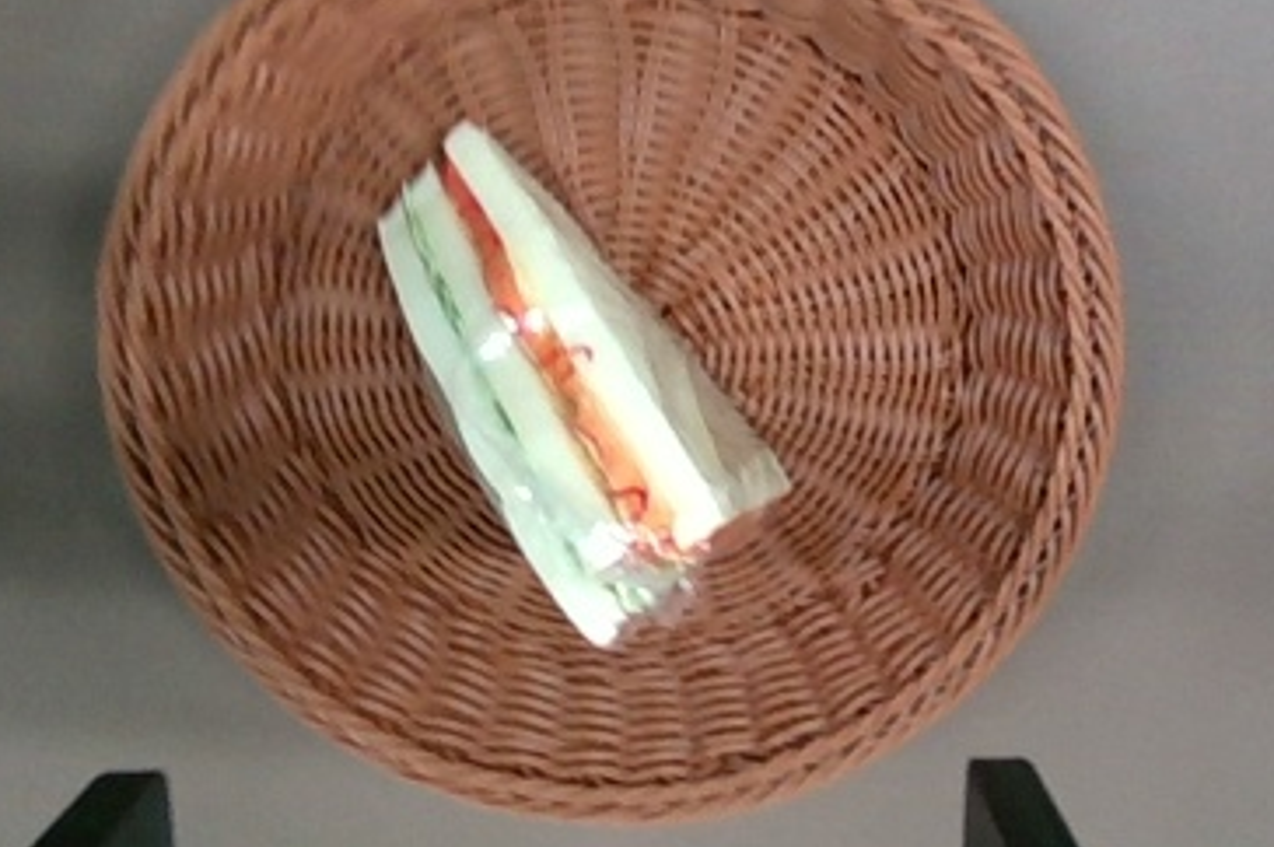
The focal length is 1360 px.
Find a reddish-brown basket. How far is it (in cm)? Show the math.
Pixel: (281, 75)
Endpoints: (99, 336), (1121, 336)
Apparent size = 1121 - 99 = 1022 px
Real size ~ 29.0 cm
Distance from the camera = focal length * real size / apparent size = 1360 * 29.0 / 1022 = 38.6 cm
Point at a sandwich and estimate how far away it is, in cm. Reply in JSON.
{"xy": [568, 386], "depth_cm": 34.8}
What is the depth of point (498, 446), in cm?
35.1
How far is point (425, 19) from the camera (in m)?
0.393
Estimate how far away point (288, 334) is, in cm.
42.5
